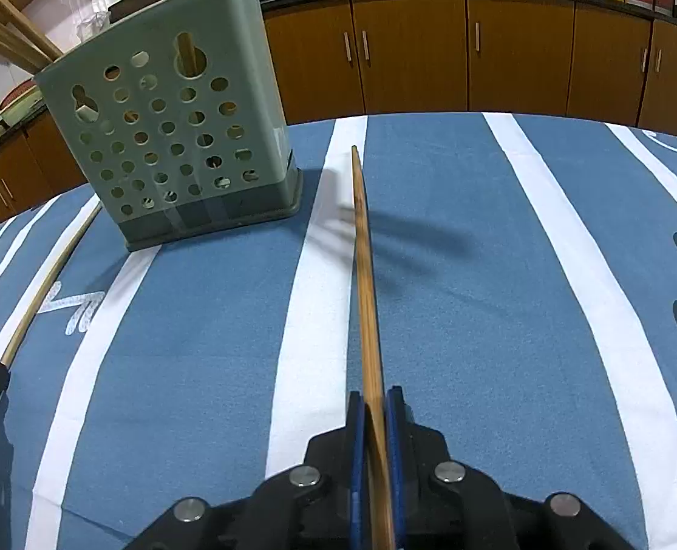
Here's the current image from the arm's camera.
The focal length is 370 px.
| nearest to cam (the point at (472, 514)|the point at (535, 64)) | the point at (472, 514) |
| nearest to cam (the point at (364, 25)|the point at (199, 102)) | the point at (199, 102) |
| nearest to cam (the point at (401, 414)|the point at (366, 126)) | the point at (401, 414) |
| camera depth of the point at (667, 503) | 7.2 centimetres |
